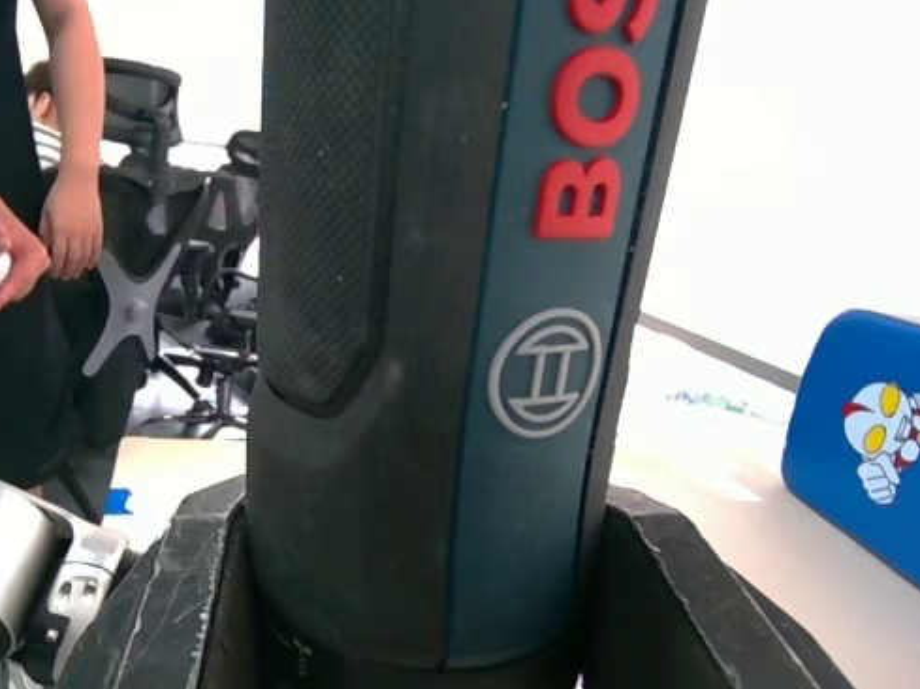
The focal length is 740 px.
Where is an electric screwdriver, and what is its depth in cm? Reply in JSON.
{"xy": [469, 121], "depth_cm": 5.3}
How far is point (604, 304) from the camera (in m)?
0.061
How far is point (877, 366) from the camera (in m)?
0.628
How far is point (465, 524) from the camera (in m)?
0.062
